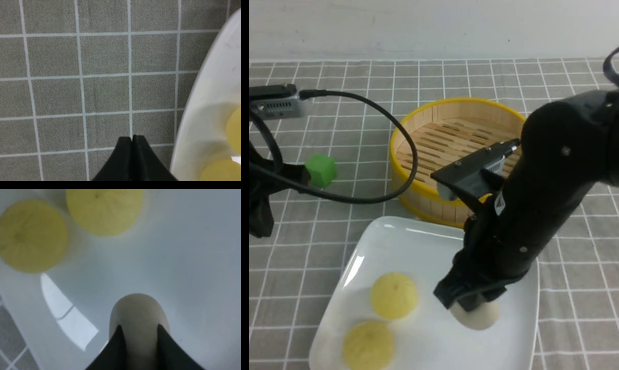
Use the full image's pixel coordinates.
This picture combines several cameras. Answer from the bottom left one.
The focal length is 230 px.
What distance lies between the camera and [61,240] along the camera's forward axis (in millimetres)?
185

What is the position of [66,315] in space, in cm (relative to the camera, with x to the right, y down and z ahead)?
(-5.1, 3.4, 21.7)

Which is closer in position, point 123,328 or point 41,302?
point 123,328

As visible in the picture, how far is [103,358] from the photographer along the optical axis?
0.083 meters

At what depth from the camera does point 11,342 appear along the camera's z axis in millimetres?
241

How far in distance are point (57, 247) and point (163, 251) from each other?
0.086 meters

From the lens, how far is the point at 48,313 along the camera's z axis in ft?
0.726

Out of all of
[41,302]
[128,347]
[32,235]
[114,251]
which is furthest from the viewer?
[41,302]

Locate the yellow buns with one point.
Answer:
[31,235]

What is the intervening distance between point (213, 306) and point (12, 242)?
0.165 m

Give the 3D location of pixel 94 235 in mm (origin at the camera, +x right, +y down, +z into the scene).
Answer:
(-23, -39, 203)

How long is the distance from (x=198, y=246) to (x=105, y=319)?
0.103 metres

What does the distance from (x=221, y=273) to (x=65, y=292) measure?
0.138 m

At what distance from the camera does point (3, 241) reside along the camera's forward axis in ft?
0.583

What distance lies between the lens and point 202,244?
181 millimetres

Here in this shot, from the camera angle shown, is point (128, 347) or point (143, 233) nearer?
point (128, 347)

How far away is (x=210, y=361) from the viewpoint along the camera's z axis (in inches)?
7.30

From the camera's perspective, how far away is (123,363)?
0.286ft
